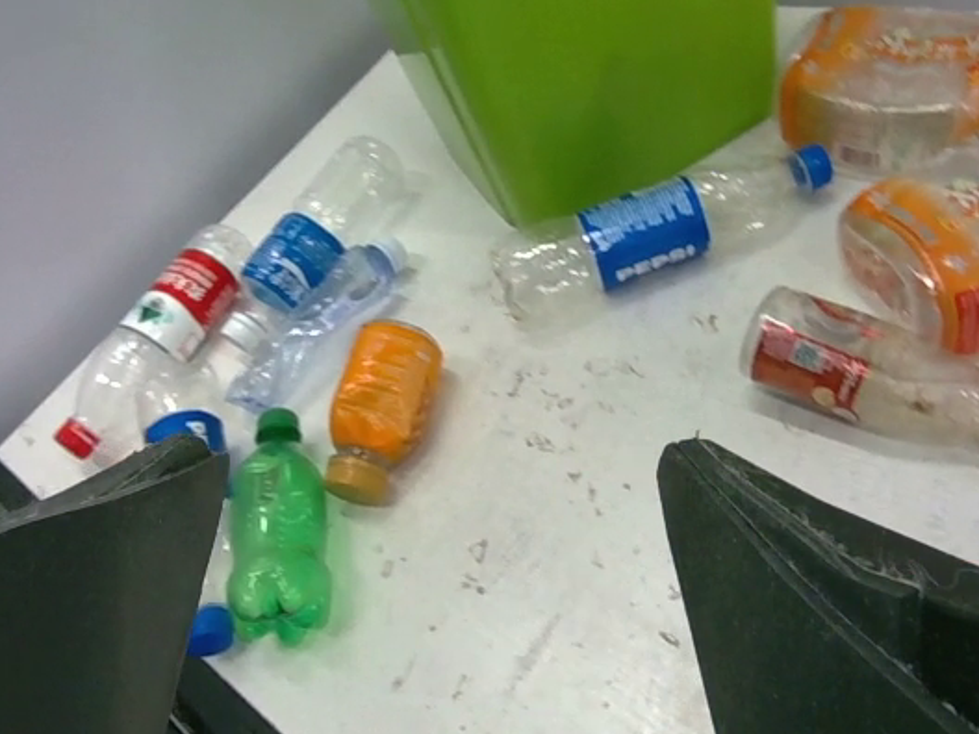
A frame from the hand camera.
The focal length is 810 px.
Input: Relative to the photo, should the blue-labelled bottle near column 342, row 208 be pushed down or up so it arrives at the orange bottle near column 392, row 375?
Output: down
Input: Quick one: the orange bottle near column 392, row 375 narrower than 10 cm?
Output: Yes
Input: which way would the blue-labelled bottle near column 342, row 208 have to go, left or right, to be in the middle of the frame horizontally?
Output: right
